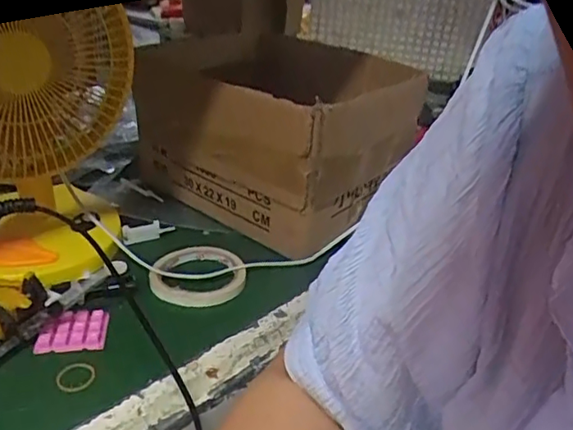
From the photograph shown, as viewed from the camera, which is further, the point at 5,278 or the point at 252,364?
the point at 5,278

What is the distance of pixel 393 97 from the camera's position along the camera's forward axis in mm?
647

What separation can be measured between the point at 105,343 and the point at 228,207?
229 mm

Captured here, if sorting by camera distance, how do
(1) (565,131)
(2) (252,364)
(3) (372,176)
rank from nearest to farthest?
(1) (565,131) → (2) (252,364) → (3) (372,176)

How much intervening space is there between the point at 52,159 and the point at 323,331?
1.159 ft

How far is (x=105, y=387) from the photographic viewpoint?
0.478 meters

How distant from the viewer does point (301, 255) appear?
637 millimetres

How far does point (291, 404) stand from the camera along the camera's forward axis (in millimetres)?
344

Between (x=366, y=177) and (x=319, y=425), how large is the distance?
375mm

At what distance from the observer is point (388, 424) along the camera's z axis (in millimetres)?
302

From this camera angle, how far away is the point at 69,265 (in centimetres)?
58.9

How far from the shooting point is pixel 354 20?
1292mm

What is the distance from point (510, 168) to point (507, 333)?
0.069 metres

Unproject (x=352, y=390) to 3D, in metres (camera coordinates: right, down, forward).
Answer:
(0.035, 0.094, 0.303)

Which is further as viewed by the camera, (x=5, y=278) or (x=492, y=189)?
(x=5, y=278)

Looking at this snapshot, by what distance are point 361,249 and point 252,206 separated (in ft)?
1.130

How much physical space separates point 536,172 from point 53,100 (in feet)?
1.414

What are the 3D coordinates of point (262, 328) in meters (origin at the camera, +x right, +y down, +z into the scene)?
(-0.022, 0.105, 0.521)

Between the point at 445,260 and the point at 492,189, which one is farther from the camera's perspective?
the point at 445,260

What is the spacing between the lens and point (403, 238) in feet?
0.920

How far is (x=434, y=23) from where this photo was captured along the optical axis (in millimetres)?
1266

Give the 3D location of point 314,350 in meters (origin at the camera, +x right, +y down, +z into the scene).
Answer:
(0.017, 0.082, 0.338)

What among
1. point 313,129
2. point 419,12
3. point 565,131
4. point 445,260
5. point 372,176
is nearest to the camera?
point 565,131
